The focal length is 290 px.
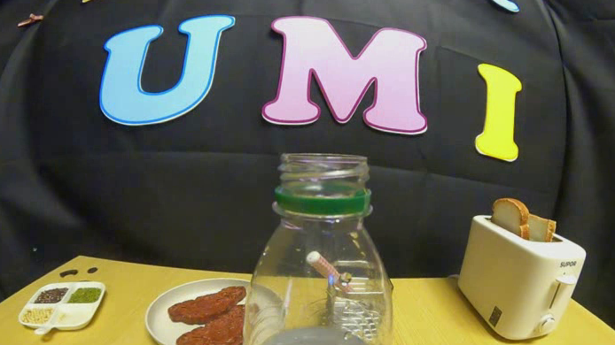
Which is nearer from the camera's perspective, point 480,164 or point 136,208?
point 136,208

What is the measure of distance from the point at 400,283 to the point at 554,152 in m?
0.711

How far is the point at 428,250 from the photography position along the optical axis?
613mm

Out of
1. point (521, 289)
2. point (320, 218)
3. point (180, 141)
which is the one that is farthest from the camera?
point (180, 141)

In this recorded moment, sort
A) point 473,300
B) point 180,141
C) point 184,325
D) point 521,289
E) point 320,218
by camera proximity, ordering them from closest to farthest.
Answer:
point 320,218, point 521,289, point 184,325, point 473,300, point 180,141

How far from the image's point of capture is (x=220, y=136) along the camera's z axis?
0.556m

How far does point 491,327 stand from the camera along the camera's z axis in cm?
31.1

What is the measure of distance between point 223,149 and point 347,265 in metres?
0.511

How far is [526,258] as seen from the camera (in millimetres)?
273

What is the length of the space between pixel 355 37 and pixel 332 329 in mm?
655

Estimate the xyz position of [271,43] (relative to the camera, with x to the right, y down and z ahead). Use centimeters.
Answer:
(-7.7, -32.1, 56.0)

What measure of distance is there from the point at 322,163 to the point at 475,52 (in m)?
0.791

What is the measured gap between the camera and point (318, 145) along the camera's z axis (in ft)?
1.889

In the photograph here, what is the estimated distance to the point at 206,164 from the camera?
0.555m

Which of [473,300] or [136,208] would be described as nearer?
[473,300]

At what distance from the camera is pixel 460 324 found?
33.0 centimetres

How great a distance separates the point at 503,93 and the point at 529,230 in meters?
0.503

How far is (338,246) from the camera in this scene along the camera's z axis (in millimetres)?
87

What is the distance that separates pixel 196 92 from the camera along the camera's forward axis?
0.547m

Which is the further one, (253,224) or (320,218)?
(253,224)

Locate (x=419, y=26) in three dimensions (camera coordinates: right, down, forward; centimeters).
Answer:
(26.3, -44.3, 60.2)

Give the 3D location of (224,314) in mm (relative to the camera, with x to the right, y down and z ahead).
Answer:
(-123, 226, 355)
